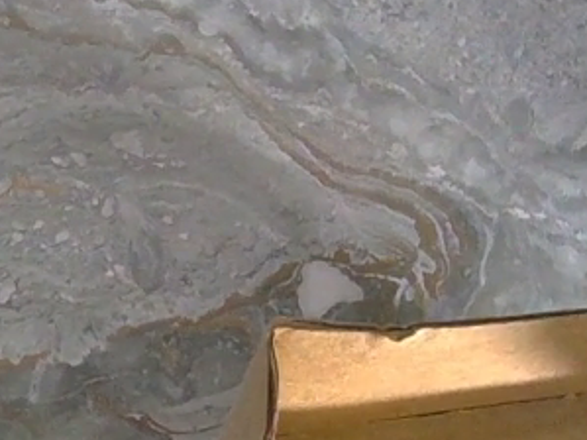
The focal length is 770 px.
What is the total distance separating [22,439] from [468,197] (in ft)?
0.53

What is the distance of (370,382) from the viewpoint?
0.328 feet

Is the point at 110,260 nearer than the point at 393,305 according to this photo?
Yes

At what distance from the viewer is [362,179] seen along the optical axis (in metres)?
0.26

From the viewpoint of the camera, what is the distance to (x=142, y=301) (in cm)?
22.5

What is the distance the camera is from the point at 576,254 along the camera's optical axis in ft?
0.91

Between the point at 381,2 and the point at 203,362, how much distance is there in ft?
0.45

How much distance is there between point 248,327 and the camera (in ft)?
0.77

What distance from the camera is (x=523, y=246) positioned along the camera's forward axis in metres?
0.27

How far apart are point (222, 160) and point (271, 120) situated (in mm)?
21

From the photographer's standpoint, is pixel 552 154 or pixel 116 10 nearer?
pixel 116 10

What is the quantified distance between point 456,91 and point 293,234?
8.0cm

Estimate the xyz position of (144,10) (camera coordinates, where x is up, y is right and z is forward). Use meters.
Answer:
(0.065, -0.047, 0.241)

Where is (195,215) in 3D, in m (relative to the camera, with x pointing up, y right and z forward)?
(0.001, -0.030, 0.235)

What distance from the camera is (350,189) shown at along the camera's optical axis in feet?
0.83

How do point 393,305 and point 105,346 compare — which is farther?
point 393,305

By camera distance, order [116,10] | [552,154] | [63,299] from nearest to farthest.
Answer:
[63,299]
[116,10]
[552,154]

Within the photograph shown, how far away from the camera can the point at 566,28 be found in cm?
29.3

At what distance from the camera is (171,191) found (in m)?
0.23

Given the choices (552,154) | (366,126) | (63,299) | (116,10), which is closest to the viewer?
(63,299)

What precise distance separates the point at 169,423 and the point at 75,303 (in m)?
0.04

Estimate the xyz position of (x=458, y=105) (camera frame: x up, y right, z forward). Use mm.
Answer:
(39, 56, 272)

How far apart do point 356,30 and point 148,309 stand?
0.384 ft
